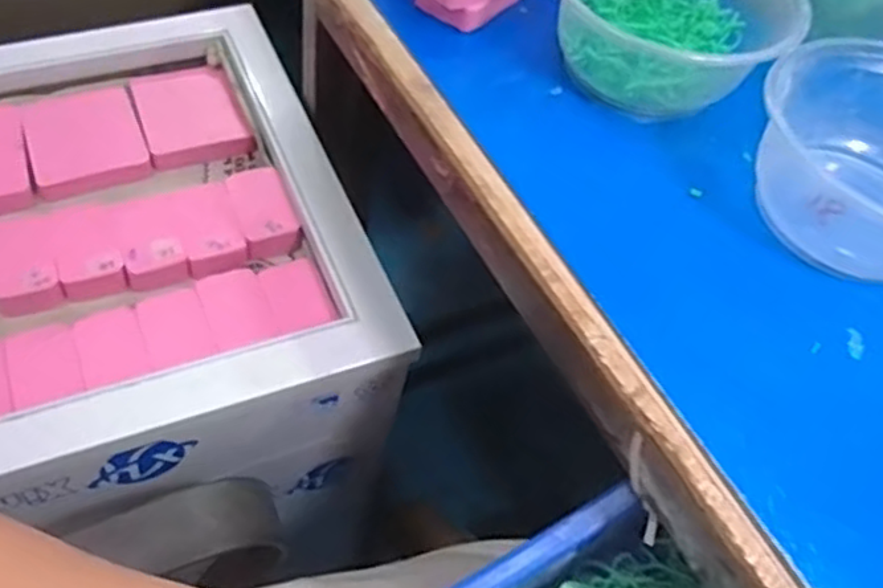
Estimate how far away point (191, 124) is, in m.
0.673
